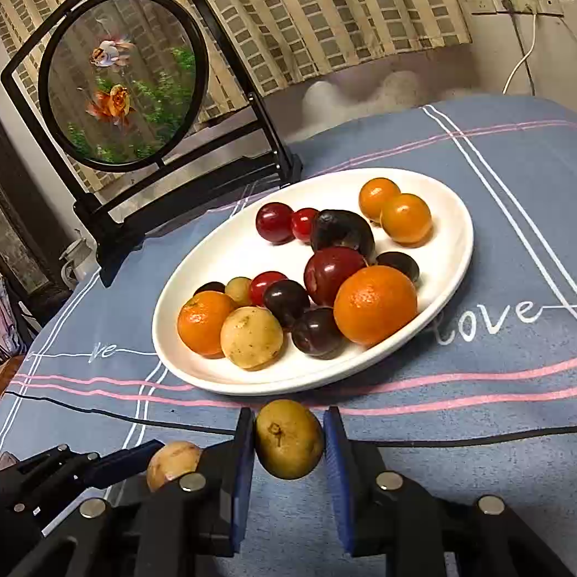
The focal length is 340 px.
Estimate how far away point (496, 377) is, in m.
0.143
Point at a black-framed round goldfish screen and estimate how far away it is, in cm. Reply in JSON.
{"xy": [126, 77], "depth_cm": 32.7}
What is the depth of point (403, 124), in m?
0.407
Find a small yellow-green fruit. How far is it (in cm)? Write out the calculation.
Location: (288, 440)
Opposite edges: (289, 399), (289, 480)
Size in the image = 480 - 399 = 81 px
Actual size: about 2.9 cm
Depth = focal length * actual size / size in the image = 340 * 2.9 / 81 = 12.2 cm
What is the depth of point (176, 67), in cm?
32.0
